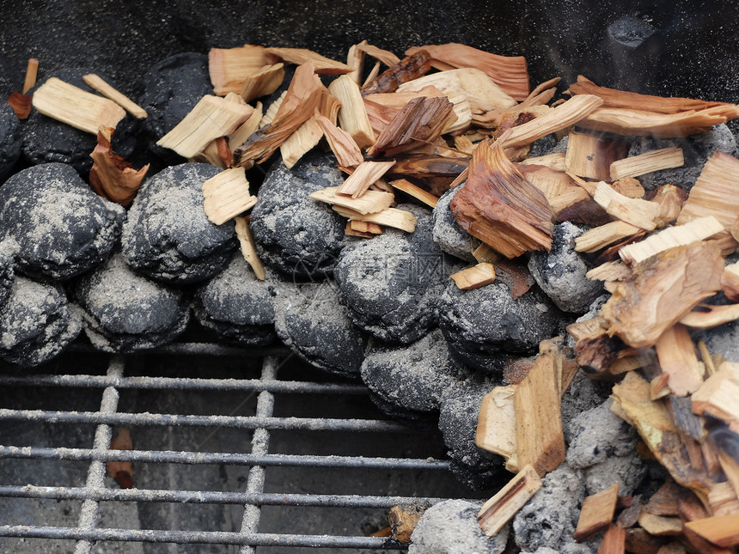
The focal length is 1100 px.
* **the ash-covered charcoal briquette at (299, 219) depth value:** 46 cm.
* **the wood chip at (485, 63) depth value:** 51 cm.
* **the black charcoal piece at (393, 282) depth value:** 44 cm.
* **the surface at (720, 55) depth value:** 45 cm.
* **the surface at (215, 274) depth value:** 48 cm.
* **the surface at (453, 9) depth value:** 51 cm.
